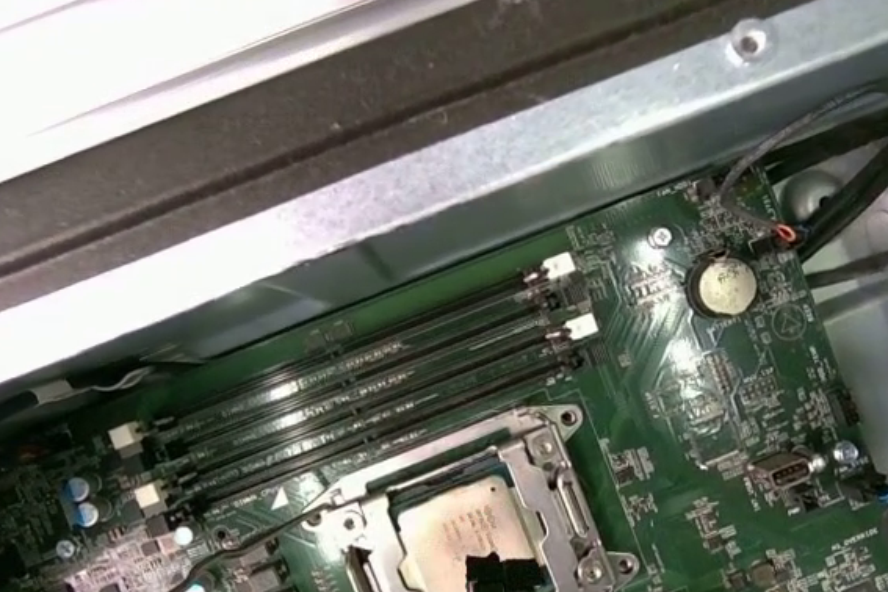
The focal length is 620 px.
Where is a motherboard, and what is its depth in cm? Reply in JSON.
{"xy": [610, 400], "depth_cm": 21.4}
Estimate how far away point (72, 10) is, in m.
0.23
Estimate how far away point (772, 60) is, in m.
0.07
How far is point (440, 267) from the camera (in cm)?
20.4
